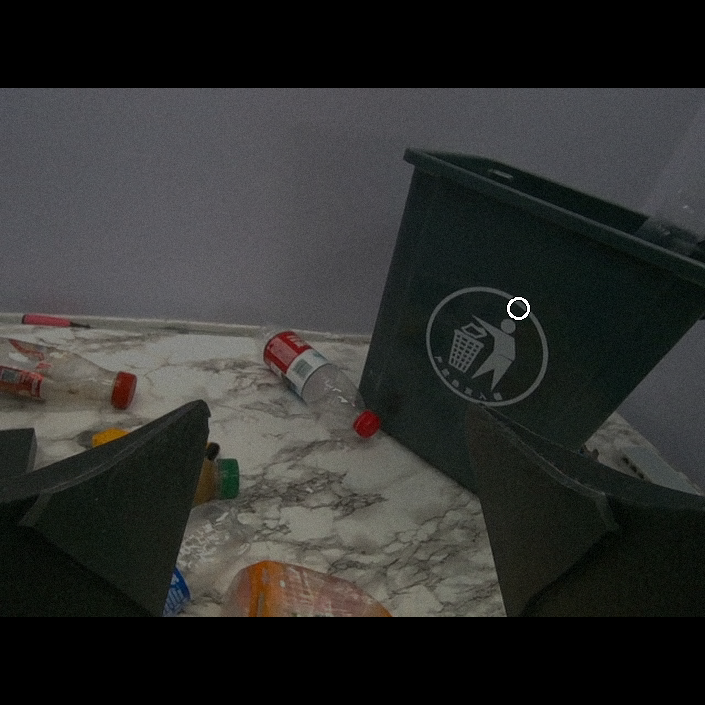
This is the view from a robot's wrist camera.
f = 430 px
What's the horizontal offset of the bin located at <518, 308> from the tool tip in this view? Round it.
Right: 16 centimetres.
